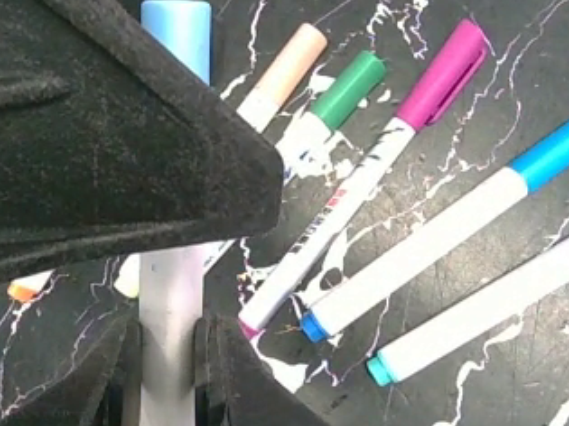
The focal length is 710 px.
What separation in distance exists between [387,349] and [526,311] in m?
0.05

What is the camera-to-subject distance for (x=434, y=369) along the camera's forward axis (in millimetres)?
262

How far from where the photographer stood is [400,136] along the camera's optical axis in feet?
0.85

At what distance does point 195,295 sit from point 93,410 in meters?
0.05

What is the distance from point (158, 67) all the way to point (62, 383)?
0.156 ft

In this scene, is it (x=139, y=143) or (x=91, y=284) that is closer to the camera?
(x=139, y=143)

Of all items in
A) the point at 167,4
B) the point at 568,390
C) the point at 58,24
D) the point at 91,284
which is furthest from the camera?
the point at 91,284

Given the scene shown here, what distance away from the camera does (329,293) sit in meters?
0.26

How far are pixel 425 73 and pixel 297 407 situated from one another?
7.58 inches

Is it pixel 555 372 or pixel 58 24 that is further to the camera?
pixel 555 372

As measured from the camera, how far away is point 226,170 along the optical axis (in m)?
0.10

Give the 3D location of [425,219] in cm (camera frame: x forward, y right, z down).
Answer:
(26.7, 5.1, 0.3)

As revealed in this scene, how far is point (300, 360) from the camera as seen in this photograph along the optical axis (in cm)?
26.7

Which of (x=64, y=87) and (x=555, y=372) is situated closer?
(x=64, y=87)

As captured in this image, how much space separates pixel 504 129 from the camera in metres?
0.27

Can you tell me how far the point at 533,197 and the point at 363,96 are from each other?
71 mm

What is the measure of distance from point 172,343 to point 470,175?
0.16 metres

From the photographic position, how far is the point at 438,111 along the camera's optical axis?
0.26 m

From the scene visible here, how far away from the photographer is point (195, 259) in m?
0.14

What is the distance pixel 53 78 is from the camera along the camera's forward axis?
82 mm

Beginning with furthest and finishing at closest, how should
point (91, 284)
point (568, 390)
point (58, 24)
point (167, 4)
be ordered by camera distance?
point (91, 284), point (568, 390), point (167, 4), point (58, 24)

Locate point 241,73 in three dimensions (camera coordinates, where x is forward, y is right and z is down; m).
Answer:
(0.278, -0.017, -0.054)

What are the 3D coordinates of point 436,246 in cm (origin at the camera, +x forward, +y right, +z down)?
(25.8, 5.3, 1.2)
